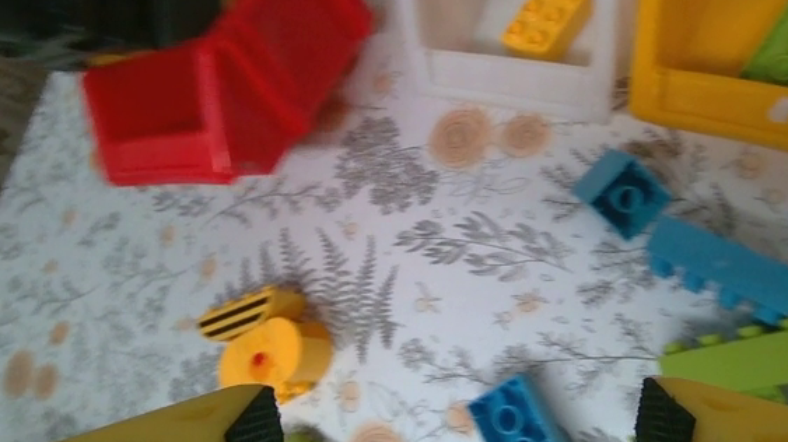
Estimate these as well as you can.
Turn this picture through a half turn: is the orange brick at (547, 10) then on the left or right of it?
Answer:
left
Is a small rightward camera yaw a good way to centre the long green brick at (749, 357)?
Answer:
yes
